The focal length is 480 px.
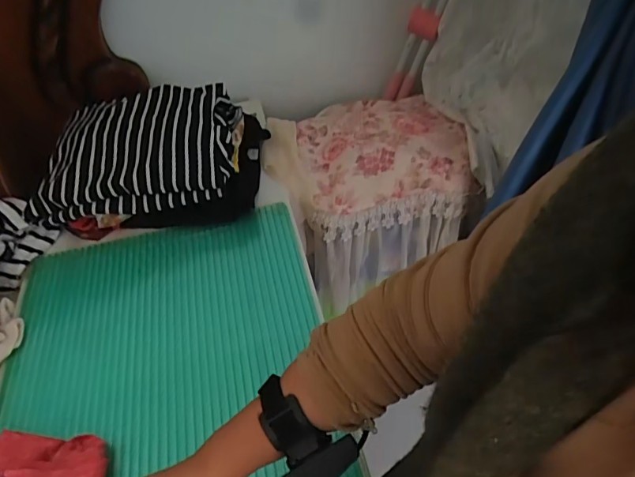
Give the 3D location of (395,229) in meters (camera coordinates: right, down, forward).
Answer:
(0.149, -0.017, 0.916)

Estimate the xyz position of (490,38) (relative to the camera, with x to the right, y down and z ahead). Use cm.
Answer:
(35.6, -41.3, 98.7)

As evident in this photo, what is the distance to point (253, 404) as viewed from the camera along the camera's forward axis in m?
0.419

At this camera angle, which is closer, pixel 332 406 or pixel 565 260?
pixel 565 260

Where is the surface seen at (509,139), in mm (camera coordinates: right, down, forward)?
(374, -193, 933)

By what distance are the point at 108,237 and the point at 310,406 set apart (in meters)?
0.542

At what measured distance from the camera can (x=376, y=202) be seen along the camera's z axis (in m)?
0.873

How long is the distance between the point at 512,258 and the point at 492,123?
0.814 m

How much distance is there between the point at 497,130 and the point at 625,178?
81.1 cm

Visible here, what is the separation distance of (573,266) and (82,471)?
506 millimetres

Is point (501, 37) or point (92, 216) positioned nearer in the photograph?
point (92, 216)

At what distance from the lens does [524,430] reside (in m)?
0.217

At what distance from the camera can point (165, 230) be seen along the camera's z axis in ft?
2.572

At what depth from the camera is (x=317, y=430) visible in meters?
0.415

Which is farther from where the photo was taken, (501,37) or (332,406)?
(501,37)

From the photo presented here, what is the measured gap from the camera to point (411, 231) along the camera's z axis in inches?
36.97

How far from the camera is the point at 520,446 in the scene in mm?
219

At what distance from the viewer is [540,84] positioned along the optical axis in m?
0.914

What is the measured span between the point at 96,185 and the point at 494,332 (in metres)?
0.659

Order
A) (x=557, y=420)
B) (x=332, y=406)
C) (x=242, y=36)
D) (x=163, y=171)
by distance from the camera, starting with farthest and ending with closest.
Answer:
(x=242, y=36), (x=163, y=171), (x=332, y=406), (x=557, y=420)

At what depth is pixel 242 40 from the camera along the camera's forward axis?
845 millimetres

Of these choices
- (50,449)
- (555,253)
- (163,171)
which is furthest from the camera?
(163,171)

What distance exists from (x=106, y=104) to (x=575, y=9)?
0.810m
